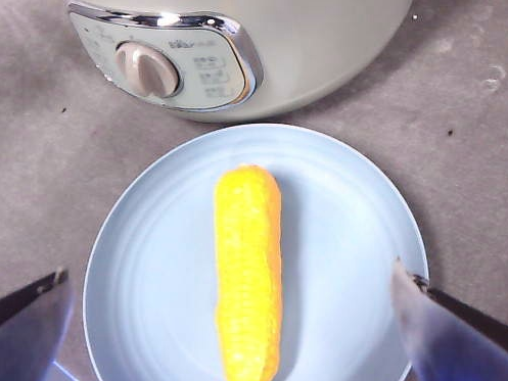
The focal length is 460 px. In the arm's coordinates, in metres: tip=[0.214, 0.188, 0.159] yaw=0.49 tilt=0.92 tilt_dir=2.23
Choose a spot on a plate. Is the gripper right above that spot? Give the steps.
Plate: at (348, 222)
Spot straight below the gripper: (289, 369)
Error right in the image ≈ 0.042 m
Error up in the image ≈ 0.082 m
Image right, in the arm's axes = (cos(yaw), sin(yaw)) = (cos(0.49), sin(0.49)) = (0.882, 0.471)
Image up, in the arm's axes = (-sin(yaw), cos(yaw)) = (-0.471, 0.882)
Move = error right × image right + error up × image up = 0.042 × (0.882, 0.471) + 0.082 × (-0.471, 0.882) = (-0.002, 0.092) m
New position = tip + move = (0.214, 0.188) + (-0.002, 0.092) = (0.212, 0.280) m
Length of the move = √((-0.002)² + 0.092²) = 0.092 m
Lined up (within 0.02 m)? 0.092 ≥ 0.02, so no
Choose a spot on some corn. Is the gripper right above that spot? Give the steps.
Corn: at (248, 198)
Spot straight below the gripper: (289, 369)
Error right in the image ≈ -0.013 m
Error up in the image ≈ 0.084 m
Image right, in the arm's axes = (cos(yaw), sin(yaw)) = (cos(0.49), sin(0.49)) = (0.882, 0.471)
Image up, in the arm's axes = (-sin(yaw), cos(yaw)) = (-0.471, 0.882)
Move = error right × image right + error up × image up = -0.013 × (0.882, 0.471) + 0.084 × (-0.471, 0.882) = (-0.051, 0.068) m
New position = tip + move = (0.214, 0.188) + (-0.051, 0.068) = (0.163, 0.256) m
Length of the move = √((-0.051)² + 0.068²) = 0.085 m
Lined up (within 0.02 m)? 0.085 ≥ 0.02, so no
